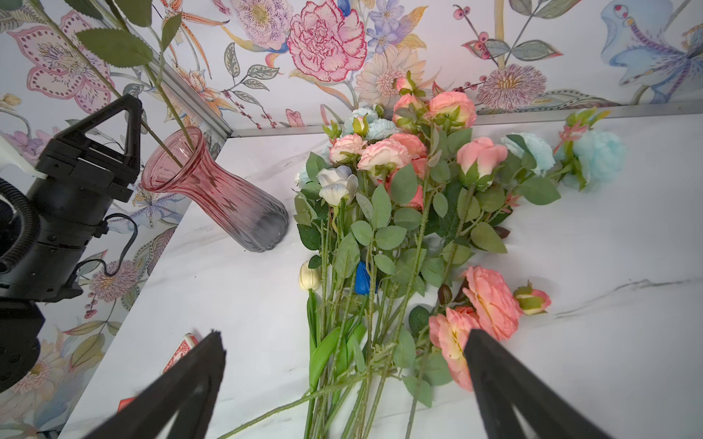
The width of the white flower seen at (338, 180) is 2.1in.
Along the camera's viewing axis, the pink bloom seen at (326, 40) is 16.4in out.
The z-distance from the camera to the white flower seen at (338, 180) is 13.9in.
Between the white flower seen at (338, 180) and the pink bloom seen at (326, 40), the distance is 9.3in.
